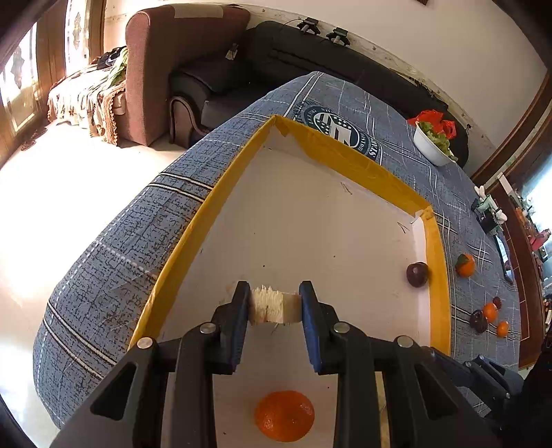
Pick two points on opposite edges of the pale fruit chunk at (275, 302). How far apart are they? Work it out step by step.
Real span ~ 1.7 cm
Edge pixels: (275, 289), (275, 323)
Span in the image = 323 - 289 = 34 px
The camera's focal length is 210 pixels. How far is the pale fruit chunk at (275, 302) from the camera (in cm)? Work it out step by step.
Depth = focal length * real span / span in the image = 210 * 1.7 / 34 = 10.5 cm
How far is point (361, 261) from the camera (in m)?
0.187
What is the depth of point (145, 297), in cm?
11.5
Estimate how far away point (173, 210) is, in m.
0.153
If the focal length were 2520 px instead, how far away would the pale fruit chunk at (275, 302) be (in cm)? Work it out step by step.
Depth = focal length * real span / span in the image = 2520 * 1.7 / 34 = 126.0 cm
